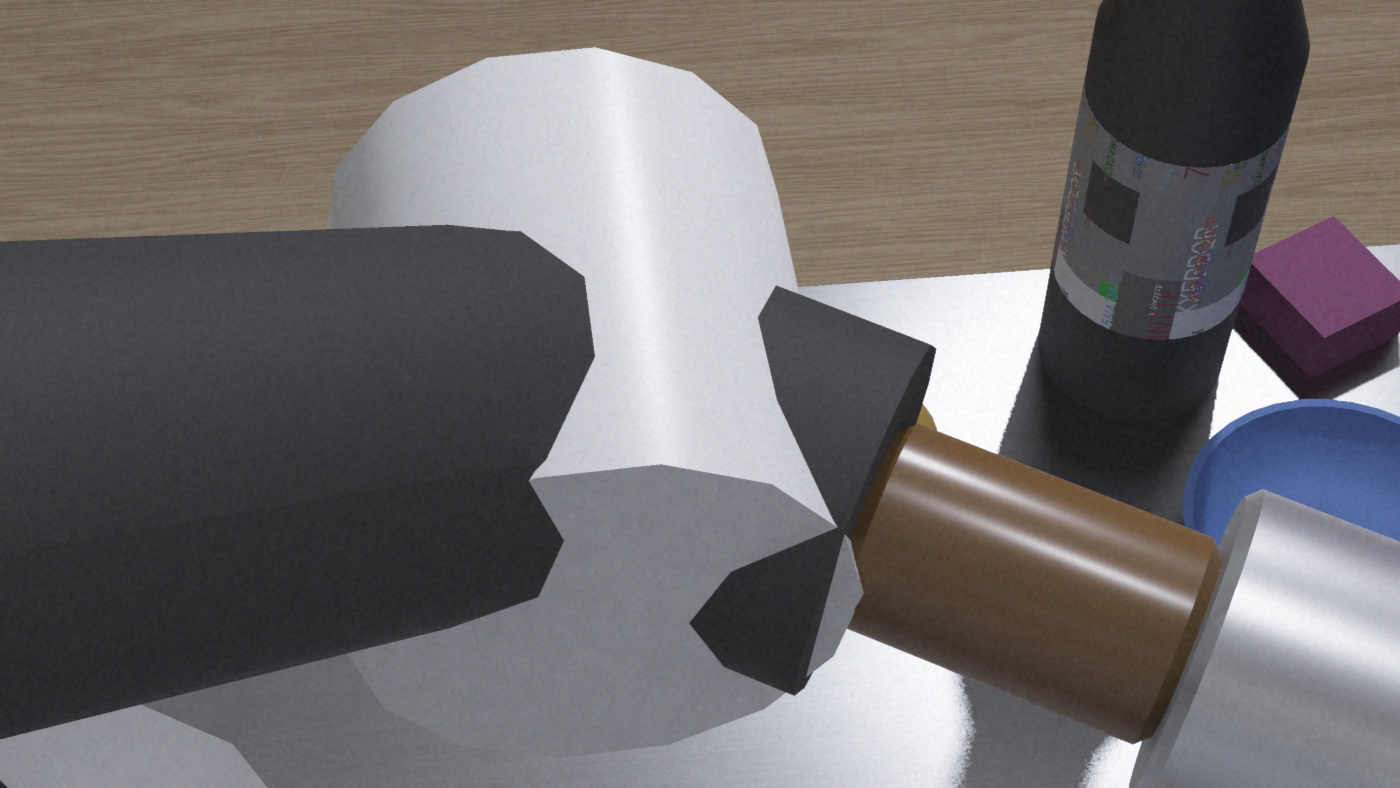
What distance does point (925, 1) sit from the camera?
1.941 metres

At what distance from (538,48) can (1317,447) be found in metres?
1.238

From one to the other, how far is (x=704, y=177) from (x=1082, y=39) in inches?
56.78

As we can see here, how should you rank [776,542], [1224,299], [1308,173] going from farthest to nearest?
[1308,173]
[1224,299]
[776,542]

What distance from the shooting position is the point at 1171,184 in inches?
26.70

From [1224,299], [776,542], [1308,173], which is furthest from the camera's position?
[1308,173]

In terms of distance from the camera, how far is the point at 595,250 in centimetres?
49.8

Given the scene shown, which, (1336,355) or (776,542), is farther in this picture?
(1336,355)

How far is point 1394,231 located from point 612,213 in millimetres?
1392

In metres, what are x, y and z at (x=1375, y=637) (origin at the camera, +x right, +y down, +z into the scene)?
(0.135, 0.049, 0.478)

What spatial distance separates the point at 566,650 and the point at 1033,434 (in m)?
0.285

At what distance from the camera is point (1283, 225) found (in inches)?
70.42

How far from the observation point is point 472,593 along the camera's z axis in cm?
46.8

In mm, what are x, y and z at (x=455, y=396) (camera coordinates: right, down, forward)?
(-45, 0, 444)

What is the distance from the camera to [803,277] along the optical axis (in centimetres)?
175.3

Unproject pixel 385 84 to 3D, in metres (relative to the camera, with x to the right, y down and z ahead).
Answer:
(-0.247, -0.243, 1.876)

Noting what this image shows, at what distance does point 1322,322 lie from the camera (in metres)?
0.761

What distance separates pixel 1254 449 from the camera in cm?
73.9

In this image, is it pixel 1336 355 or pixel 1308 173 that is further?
pixel 1308 173

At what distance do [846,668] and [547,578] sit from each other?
23.1 centimetres

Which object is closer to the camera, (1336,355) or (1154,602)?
(1154,602)

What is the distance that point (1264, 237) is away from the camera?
178.1 centimetres
